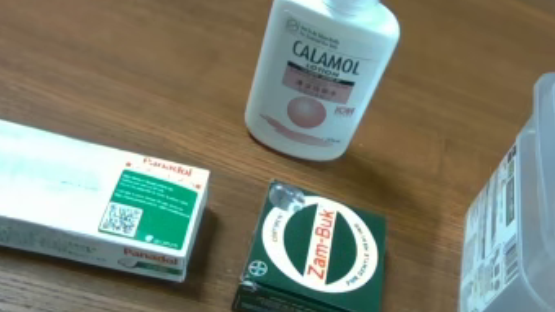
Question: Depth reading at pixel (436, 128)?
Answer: About 36.9 cm.

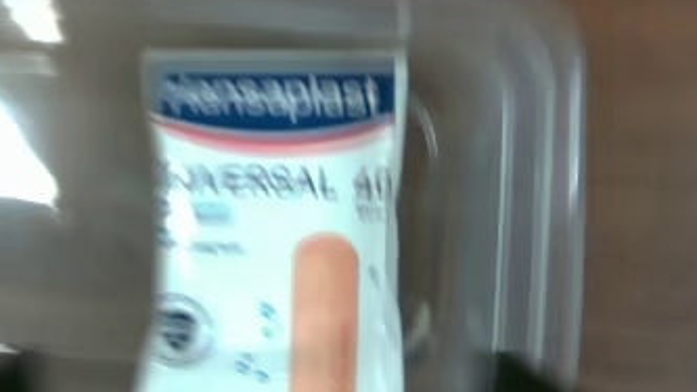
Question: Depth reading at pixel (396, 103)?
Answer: About 19.6 cm.

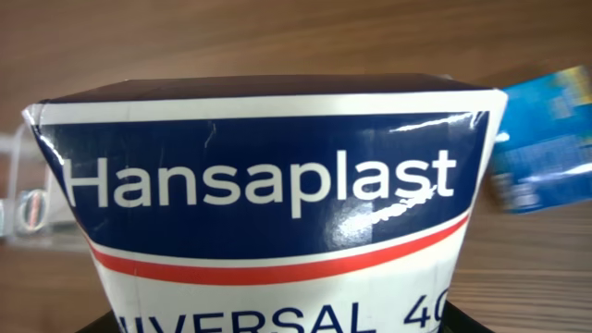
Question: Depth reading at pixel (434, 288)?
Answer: About 6.2 cm.

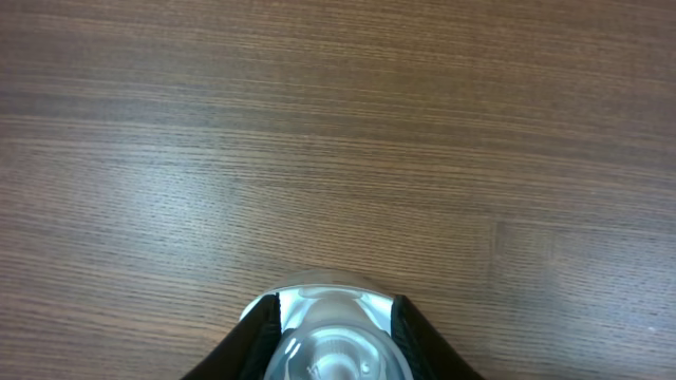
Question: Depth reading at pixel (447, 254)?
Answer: About 21.1 cm.

